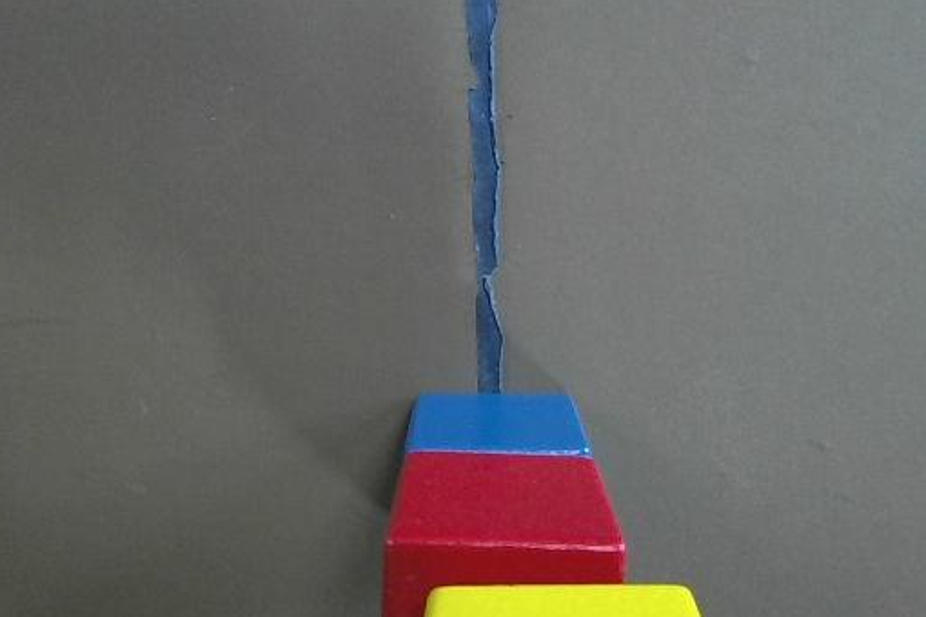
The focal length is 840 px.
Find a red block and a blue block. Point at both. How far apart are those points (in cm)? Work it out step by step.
Red block: pixel (502, 519), depth ≈ 18.8 cm
Blue block: pixel (494, 420), depth ≈ 24.5 cm
Gap across the image ≈ 1.3 cm
Depth gap = 24.5 - 18.8 = 5.7 cm
Straight-line distance = sqrt(gap across the image^2 + depth gap^2) = sqrt(1.3^2 + 5.7^2) = 5.8 cm
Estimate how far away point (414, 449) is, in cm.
22.4
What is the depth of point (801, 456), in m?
0.279
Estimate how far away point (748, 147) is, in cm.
26.0
